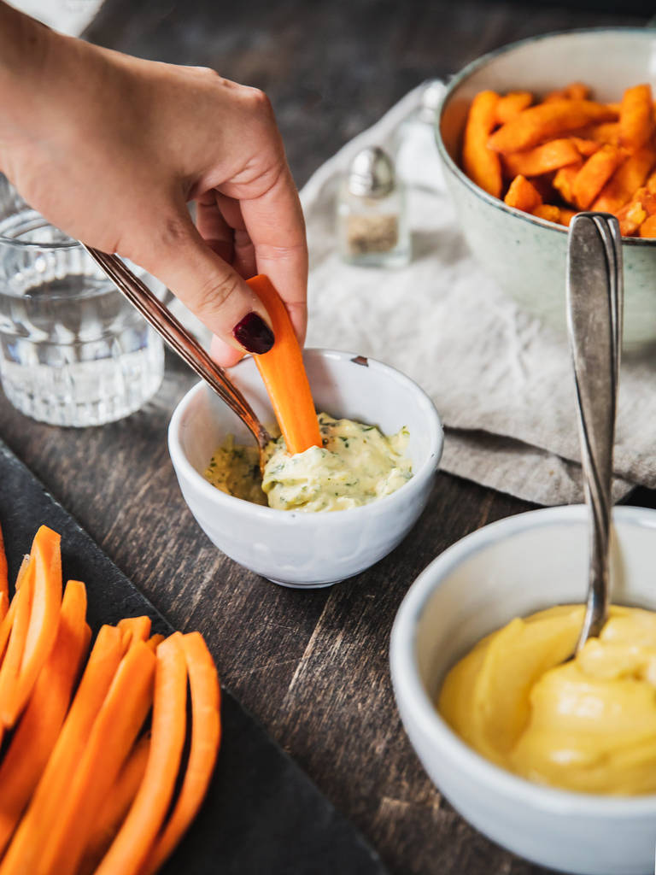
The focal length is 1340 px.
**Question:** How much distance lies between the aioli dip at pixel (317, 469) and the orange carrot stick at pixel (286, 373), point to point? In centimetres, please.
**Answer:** That's roughly 4.3 cm.

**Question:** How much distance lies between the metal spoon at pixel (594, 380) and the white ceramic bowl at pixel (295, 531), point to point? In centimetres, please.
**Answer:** That's roughly 11.1 cm.

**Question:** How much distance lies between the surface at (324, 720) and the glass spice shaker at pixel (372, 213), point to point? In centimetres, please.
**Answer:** That's roughly 29.3 cm.

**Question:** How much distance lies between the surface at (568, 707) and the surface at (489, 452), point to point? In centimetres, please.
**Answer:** That's roughly 17.1 cm.

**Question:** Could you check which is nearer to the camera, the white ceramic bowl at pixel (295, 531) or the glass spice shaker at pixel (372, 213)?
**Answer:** Should be the white ceramic bowl.

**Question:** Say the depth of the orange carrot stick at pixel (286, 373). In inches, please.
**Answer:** 19.8 in or so.

